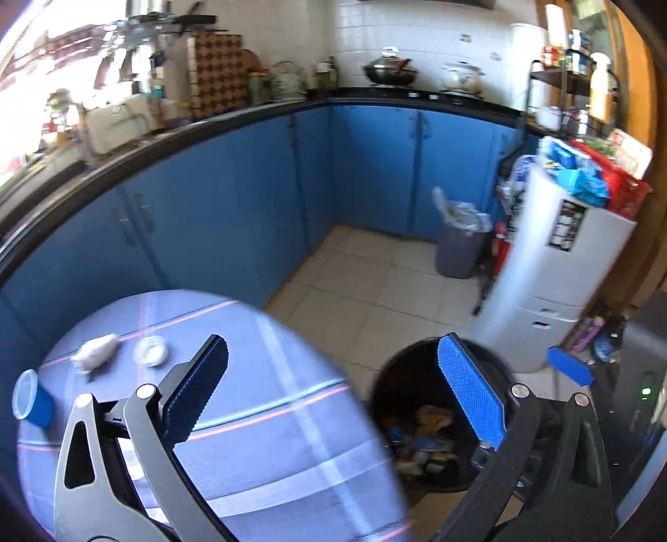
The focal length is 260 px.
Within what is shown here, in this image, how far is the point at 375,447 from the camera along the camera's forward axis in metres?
0.179

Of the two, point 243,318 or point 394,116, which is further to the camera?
point 394,116

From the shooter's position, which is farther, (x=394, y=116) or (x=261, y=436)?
(x=394, y=116)

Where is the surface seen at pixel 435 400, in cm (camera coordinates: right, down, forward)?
(20.4, 26.3, 43.4)

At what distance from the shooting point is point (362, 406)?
214 mm

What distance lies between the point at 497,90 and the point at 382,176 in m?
1.024

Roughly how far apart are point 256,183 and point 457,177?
941 millimetres

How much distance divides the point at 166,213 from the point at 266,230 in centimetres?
45.9

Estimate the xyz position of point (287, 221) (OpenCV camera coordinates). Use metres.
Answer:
(-0.199, -0.204, 1.096)

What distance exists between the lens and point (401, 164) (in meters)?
1.199

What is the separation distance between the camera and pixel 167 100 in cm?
77.3

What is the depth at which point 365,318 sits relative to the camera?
3.468 ft

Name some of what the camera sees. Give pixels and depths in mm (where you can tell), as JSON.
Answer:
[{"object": "cloth-covered table", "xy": [266, 459], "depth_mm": 172}, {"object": "small white dish", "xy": [150, 351], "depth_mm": 248}, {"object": "blue cup", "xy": [31, 400]}]

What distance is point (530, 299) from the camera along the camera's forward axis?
590 millimetres

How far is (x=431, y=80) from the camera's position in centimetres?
116.4

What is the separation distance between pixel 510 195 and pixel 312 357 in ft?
3.092

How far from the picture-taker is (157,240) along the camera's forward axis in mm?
537

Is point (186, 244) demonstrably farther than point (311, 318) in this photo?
No
